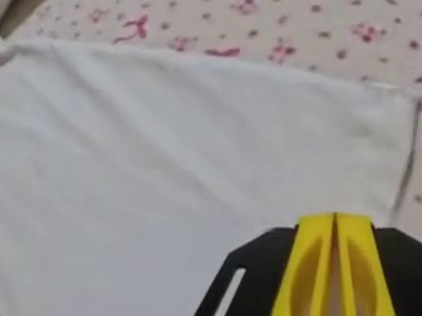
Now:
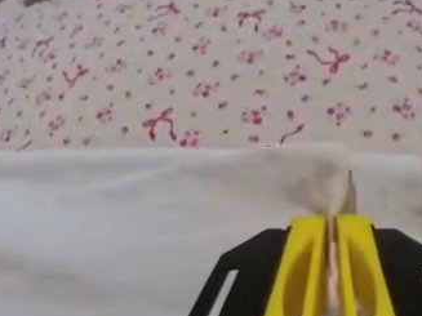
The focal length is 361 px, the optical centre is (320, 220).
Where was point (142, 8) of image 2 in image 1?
[113, 20]
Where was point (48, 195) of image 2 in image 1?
[0, 264]
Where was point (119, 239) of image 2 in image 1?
out of view
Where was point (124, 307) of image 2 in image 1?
out of view
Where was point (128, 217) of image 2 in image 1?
out of view
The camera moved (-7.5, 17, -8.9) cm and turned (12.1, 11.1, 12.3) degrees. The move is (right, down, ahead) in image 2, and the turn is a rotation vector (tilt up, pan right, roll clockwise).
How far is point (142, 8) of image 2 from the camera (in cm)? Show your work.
In image 1: (113, 20)
Lens distortion: too large to triangulate
Depth ≈ 35.8 cm
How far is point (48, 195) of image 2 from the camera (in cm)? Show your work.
In image 1: (0, 264)
Lens distortion: too large to triangulate
Depth ≈ 25.8 cm
